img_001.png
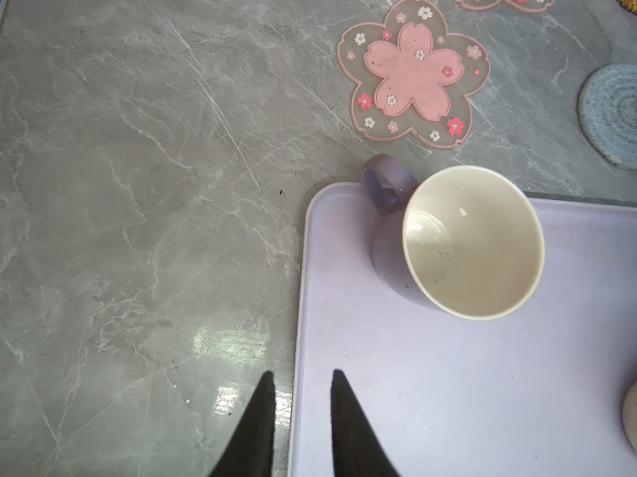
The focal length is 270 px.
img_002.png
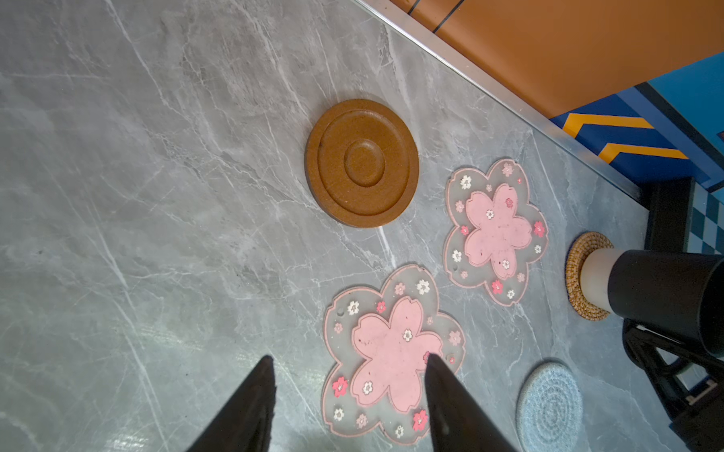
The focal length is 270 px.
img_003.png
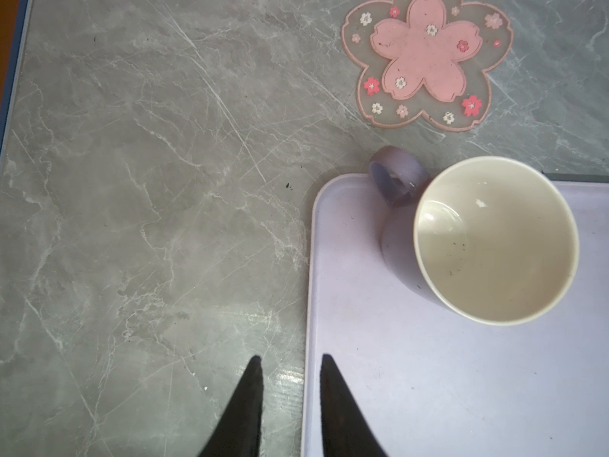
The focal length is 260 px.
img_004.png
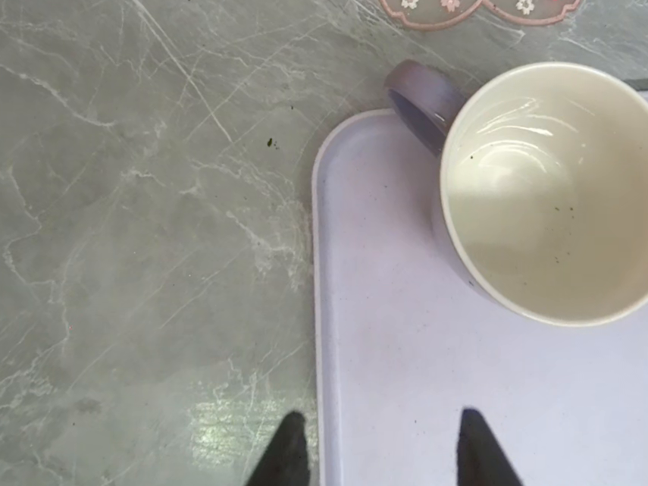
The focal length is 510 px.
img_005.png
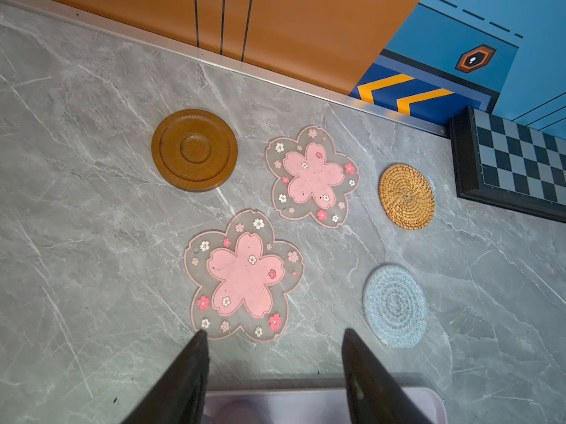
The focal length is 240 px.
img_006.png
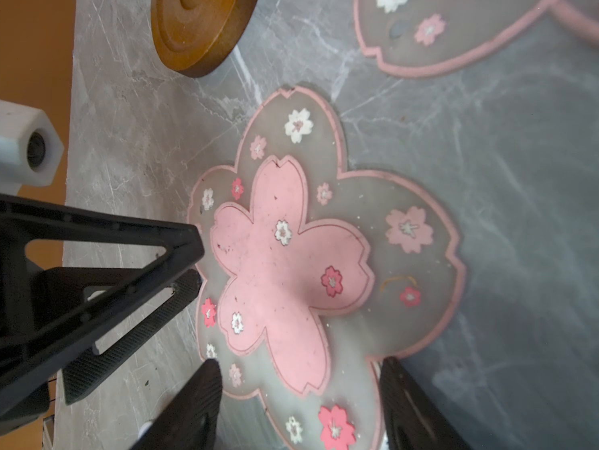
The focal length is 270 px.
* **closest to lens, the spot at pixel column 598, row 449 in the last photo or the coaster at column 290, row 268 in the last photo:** the spot at pixel column 598, row 449 in the last photo
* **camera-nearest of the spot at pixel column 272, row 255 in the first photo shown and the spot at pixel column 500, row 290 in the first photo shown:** the spot at pixel column 500, row 290 in the first photo shown
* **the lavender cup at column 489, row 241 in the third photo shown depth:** 203 mm
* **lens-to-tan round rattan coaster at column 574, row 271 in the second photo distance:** 352 mm
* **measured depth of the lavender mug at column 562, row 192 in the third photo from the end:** 242 mm
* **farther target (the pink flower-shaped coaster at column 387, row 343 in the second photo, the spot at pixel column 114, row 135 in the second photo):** the pink flower-shaped coaster at column 387, row 343 in the second photo
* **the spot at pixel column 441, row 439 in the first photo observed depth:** 236 mm
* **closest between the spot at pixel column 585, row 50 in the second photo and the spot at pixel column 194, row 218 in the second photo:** the spot at pixel column 194, row 218 in the second photo
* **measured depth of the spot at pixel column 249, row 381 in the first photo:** 230 mm
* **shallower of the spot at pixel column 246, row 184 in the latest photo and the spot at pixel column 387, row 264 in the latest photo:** the spot at pixel column 387, row 264 in the latest photo
